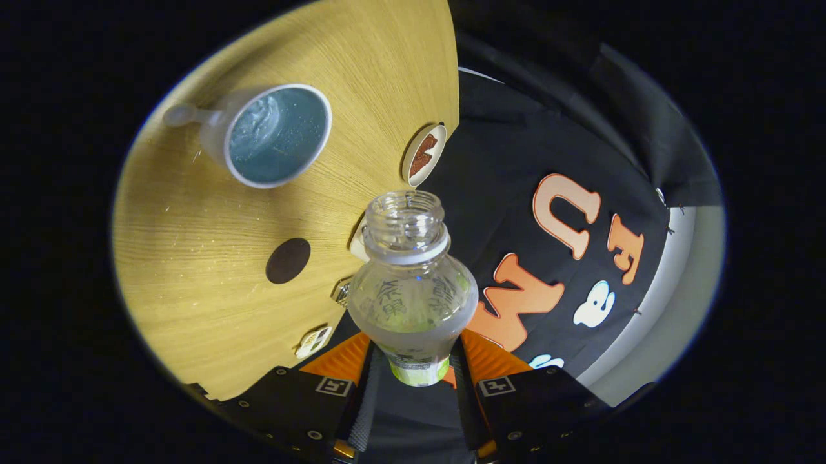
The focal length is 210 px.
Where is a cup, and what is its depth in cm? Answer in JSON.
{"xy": [275, 135], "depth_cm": 12.7}
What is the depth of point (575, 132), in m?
0.680
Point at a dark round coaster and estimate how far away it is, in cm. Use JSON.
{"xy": [288, 261], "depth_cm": 33.1}
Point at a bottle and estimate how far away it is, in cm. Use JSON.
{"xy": [413, 302], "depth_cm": 8.3}
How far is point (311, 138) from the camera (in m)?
0.126
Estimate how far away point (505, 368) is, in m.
0.080
